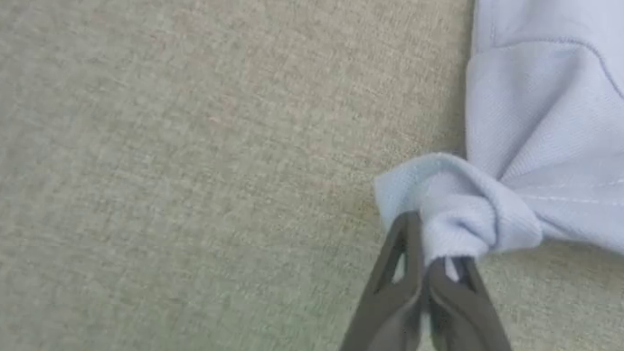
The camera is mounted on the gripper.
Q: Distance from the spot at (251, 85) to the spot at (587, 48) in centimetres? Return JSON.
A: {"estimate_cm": 12.5}
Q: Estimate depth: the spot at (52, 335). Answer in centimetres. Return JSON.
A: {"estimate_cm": 13.2}
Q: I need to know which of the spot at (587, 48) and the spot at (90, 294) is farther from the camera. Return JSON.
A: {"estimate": "spot at (587, 48)"}
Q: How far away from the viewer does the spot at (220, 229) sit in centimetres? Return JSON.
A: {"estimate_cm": 14.0}
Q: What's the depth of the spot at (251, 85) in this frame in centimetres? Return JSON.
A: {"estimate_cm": 15.0}
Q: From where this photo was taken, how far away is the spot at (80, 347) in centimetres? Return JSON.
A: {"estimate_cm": 13.2}
